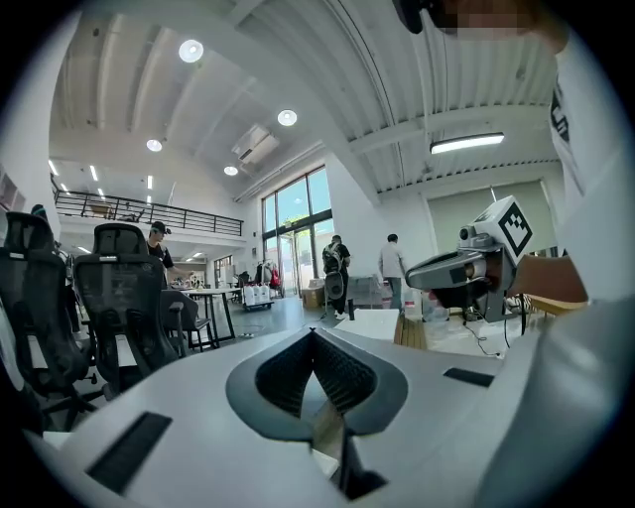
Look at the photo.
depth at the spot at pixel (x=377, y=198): 3.12 m.
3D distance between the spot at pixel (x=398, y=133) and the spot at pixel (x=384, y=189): 1.81 m.
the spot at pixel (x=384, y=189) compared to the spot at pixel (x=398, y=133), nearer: The spot at pixel (x=398, y=133).
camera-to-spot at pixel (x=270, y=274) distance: 4.99 m.
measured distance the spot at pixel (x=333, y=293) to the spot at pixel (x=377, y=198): 2.28 m.
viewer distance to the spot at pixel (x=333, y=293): 2.53 m.
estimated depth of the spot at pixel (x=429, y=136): 1.49 m.
